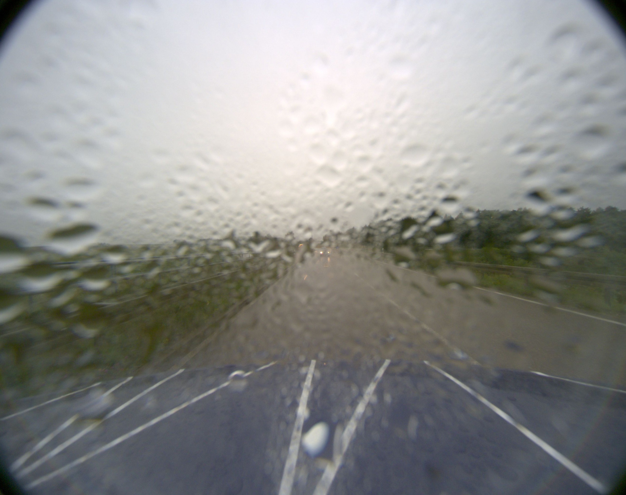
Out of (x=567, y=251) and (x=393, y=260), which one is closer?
(x=393, y=260)

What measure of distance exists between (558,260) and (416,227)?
222ft

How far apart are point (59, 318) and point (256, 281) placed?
203 inches

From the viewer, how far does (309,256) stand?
1585 inches

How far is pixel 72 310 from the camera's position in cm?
593

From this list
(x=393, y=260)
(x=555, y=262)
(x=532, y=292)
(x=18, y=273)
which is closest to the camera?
(x=18, y=273)

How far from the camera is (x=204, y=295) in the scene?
5.40 m

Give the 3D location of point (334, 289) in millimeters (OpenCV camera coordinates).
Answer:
(800, 1574, 8660)

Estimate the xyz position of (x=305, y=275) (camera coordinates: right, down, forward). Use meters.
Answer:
(-0.50, 1.53, 13.37)

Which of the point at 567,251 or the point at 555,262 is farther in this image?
the point at 567,251

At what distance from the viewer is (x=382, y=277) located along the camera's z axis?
38.7 ft

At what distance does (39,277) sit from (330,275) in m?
105

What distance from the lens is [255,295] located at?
7693 millimetres

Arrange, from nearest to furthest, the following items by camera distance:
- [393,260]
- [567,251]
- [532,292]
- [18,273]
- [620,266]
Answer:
1. [18,273]
2. [532,292]
3. [620,266]
4. [393,260]
5. [567,251]

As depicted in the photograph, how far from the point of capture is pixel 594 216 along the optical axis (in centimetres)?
7772

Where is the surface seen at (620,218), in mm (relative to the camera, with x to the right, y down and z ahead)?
(104343, -10846, 74929)

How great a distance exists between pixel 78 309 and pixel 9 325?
49.4 inches

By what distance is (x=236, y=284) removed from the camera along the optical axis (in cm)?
833

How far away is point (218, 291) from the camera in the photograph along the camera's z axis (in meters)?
6.09

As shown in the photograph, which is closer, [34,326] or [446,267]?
[34,326]

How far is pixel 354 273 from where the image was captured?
44.3ft

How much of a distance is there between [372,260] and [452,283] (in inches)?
635

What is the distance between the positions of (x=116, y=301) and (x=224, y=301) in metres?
3.91
